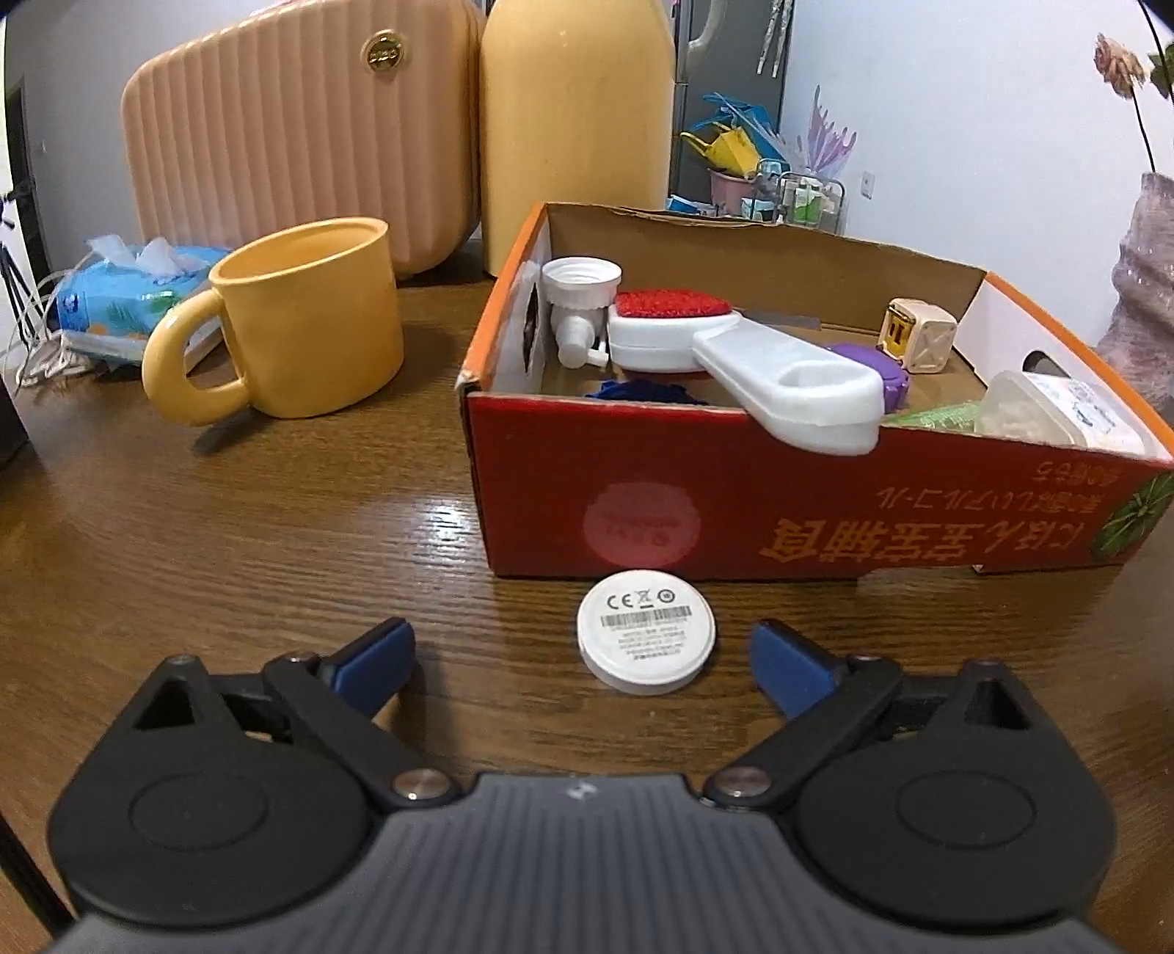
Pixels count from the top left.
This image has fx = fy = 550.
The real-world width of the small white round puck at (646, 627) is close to 40 mm.
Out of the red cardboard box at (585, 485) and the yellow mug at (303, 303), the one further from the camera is the yellow mug.
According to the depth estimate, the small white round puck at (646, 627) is 156 mm from the camera.
